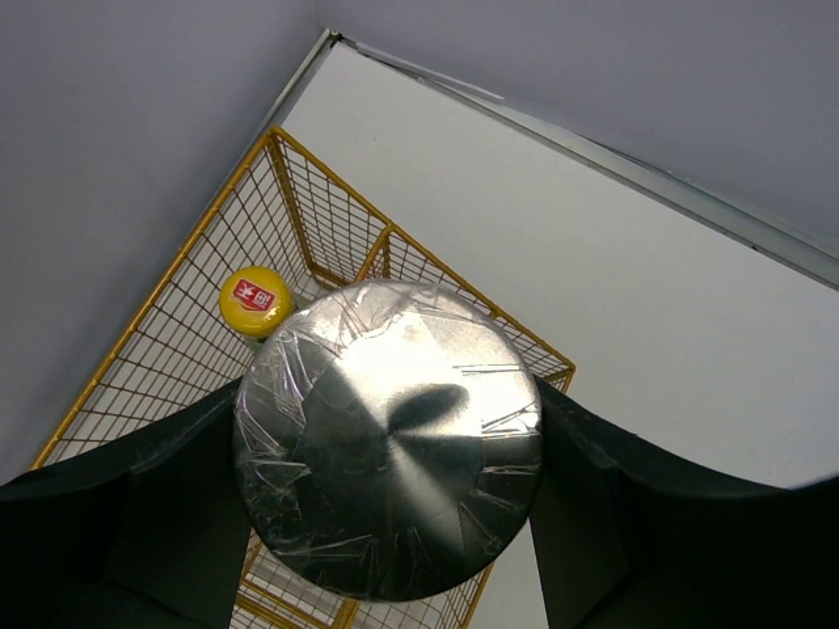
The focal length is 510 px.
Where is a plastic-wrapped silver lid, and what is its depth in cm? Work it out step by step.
Location: (388, 439)
Opposite edges: (387, 281), (387, 599)
Span in the image = 599 - 281 = 318 px
True span ≈ 6.8 cm
Distance = focal length × true span / span in the image = 510 × 6.8 / 318 = 10.9 cm
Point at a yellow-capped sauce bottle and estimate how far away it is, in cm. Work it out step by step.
Location: (254, 298)
Opposite edges: (230, 325), (279, 276)
Span in the image = √((279 - 230)² + (325 - 276)²) = 69 px
True span ≈ 3.2 cm
Distance = focal length × true span / span in the image = 510 × 3.2 / 69 = 23.7 cm
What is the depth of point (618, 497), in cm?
7.4
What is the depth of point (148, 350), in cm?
45.6
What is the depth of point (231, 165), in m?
0.53
